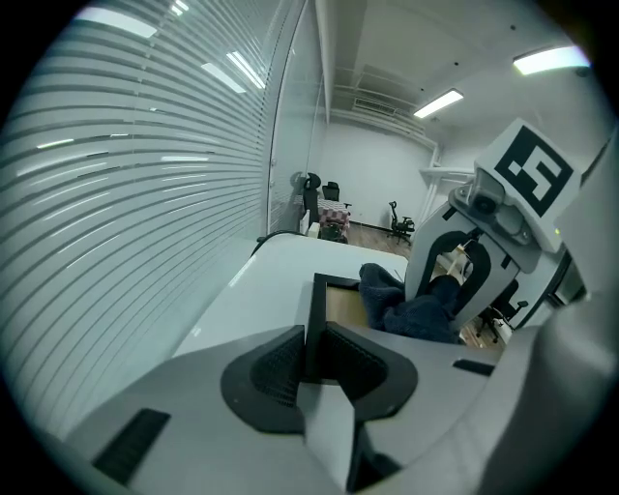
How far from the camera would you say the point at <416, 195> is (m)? 3.16 m
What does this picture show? A wide-angle view from a gripper shows an office-like room with a white table, blinds on the left, chairs in the background and a second gripper by some dark fabric.
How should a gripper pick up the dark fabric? Pinch a raised fold of it between the fingers and lift it slowly.
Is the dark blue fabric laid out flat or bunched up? It is bunched up.
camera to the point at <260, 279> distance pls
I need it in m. 0.17 m
